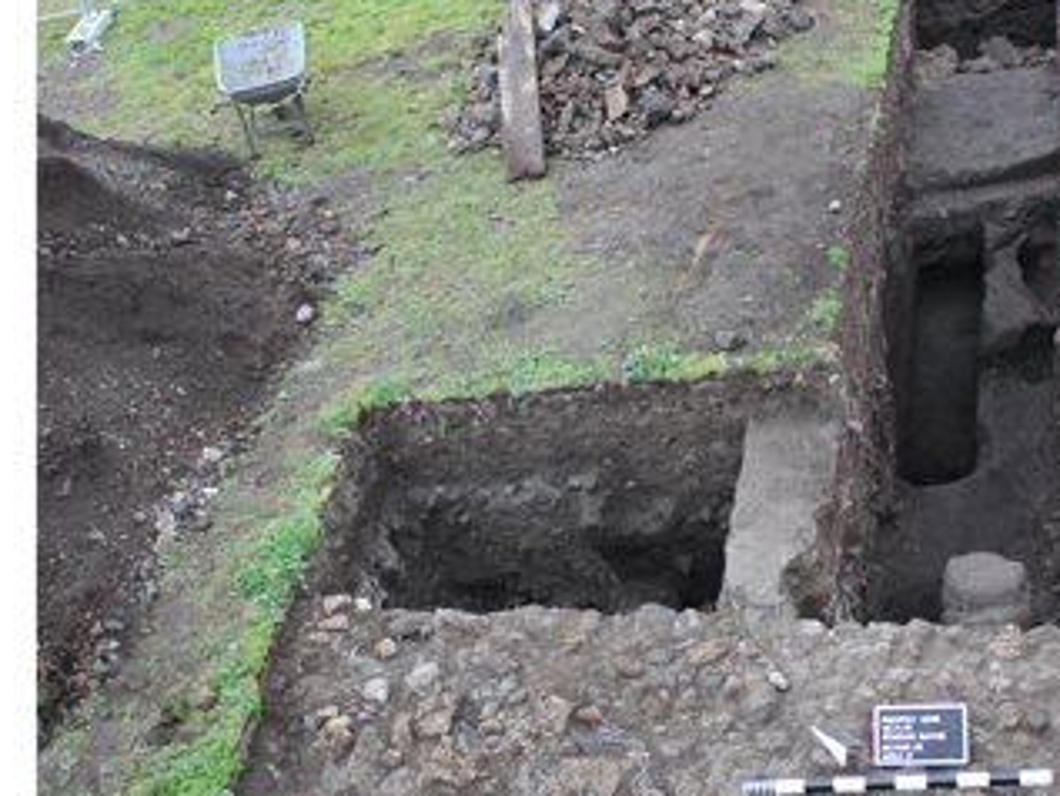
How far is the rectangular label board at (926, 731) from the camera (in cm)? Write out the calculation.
Endpoints: (870, 735), (970, 735)
Physical size ~ 32.3 cm
Apparent size = 970 - 870 = 100 px
Focal length ~ 1280 px
Depth = focal length * physical size / apparent size = 1280 * 32.3 / 100 = 413.4 cm
